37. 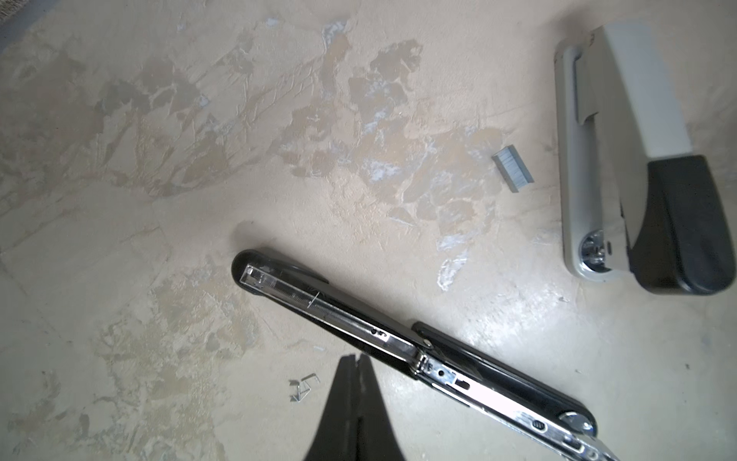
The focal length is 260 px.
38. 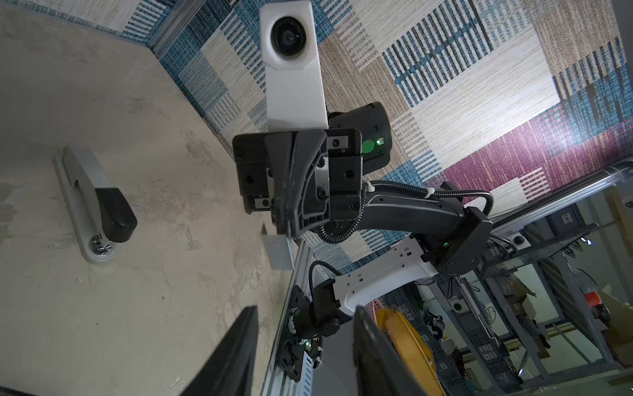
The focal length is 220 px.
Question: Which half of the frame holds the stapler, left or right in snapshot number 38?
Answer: left

